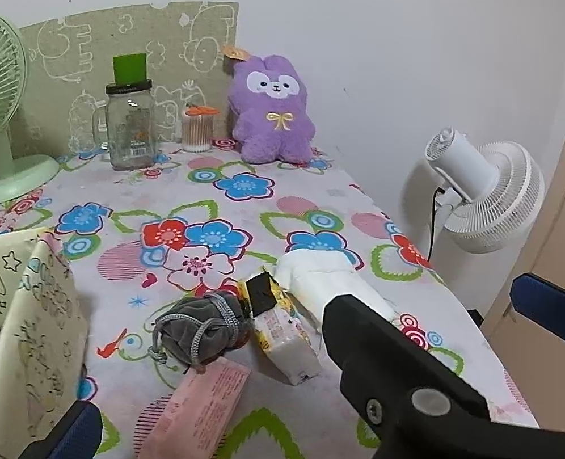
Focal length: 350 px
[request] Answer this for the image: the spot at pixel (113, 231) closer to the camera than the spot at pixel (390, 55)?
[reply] Yes.
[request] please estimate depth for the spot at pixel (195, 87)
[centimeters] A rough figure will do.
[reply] 61
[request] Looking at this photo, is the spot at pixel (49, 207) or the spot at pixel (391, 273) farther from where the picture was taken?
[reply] spot at pixel (49, 207)
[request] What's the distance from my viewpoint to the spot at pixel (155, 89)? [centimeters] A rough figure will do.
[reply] 59
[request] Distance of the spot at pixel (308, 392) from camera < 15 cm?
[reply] No.
